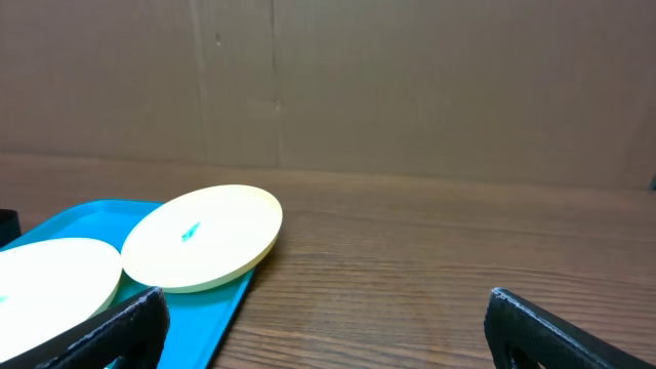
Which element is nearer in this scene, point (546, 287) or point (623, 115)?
point (546, 287)

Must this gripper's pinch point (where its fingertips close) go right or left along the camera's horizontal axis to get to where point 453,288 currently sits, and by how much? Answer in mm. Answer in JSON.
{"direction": "right", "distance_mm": 140}

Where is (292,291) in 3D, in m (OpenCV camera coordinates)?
(-0.034, 0.115, 0.352)

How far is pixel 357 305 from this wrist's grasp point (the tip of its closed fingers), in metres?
0.26

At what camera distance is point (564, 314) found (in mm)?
326

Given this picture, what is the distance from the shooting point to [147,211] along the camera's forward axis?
19.15 inches

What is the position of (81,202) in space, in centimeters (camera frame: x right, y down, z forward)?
(-38.7, 3.1, 52.3)

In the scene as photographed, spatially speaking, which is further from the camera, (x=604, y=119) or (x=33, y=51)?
(x=33, y=51)

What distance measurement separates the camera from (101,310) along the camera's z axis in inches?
12.22

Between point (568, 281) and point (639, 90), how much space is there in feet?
1.20

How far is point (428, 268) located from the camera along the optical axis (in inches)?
15.30

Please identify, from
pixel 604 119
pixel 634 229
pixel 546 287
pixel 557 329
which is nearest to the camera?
pixel 557 329

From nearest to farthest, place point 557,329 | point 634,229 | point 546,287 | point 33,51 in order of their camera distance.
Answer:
point 557,329, point 546,287, point 634,229, point 33,51

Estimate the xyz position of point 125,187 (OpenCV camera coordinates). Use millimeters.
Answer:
(-346, 7, 573)

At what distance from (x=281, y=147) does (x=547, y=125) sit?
1.529ft

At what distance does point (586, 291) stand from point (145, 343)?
16.98 inches

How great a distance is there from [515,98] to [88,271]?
0.65 meters

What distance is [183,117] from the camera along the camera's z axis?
0.64 metres

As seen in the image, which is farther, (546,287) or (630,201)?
(630,201)

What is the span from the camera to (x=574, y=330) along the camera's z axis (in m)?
0.07

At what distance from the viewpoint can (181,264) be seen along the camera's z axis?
0.38 meters

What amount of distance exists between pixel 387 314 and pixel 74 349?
302 mm

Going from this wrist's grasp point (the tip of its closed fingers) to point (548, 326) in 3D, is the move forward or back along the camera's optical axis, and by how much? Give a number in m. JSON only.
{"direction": "back", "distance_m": 0.025}

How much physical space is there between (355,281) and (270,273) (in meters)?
0.10

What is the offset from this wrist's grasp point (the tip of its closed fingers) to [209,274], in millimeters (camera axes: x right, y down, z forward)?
(-126, 65, 267)

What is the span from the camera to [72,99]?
0.66 meters

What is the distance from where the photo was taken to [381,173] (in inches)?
24.77
